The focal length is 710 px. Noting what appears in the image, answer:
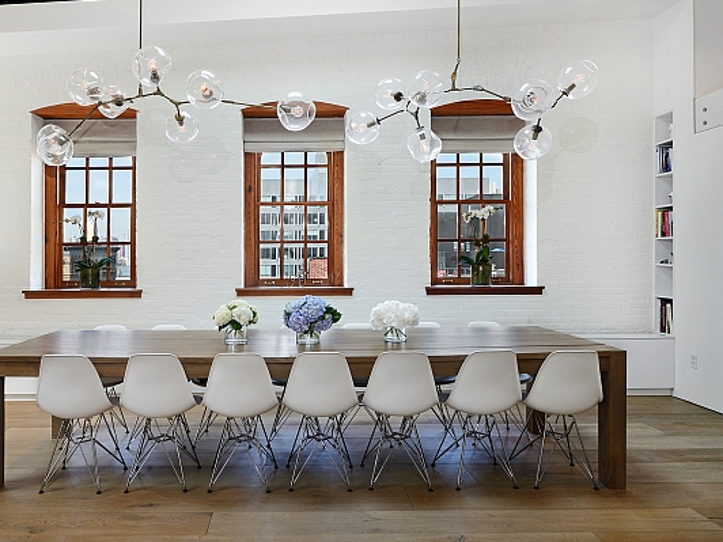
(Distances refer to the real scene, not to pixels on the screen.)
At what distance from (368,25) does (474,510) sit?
4.32m

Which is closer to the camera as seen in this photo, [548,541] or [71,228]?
[548,541]

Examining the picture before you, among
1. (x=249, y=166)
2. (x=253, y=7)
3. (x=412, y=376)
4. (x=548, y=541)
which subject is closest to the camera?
(x=548, y=541)

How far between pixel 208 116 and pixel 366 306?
2417 millimetres

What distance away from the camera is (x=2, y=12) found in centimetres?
575

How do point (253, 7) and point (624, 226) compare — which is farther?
point (624, 226)

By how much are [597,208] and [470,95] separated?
5.31ft

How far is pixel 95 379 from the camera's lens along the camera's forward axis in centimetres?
385

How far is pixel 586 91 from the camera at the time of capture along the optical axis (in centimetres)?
416

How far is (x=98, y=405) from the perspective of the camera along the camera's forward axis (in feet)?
12.7

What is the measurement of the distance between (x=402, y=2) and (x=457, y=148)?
5.36 feet

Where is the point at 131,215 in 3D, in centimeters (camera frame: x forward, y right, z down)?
(694, -234, -57)

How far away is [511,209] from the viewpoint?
7307 millimetres

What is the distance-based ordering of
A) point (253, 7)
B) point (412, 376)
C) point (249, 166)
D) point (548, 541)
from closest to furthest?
point (548, 541), point (412, 376), point (253, 7), point (249, 166)

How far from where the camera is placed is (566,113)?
23.0ft

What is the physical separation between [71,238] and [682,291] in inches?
228

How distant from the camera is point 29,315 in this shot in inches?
260

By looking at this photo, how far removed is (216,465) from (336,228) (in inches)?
131

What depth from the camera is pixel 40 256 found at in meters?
6.80

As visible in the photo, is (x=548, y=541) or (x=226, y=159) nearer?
(x=548, y=541)

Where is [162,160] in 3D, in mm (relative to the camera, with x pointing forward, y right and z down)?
(6675, -1945, -1075)

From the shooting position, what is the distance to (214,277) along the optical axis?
675 centimetres

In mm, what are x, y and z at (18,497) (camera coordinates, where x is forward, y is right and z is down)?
(3726, -1880, 1246)
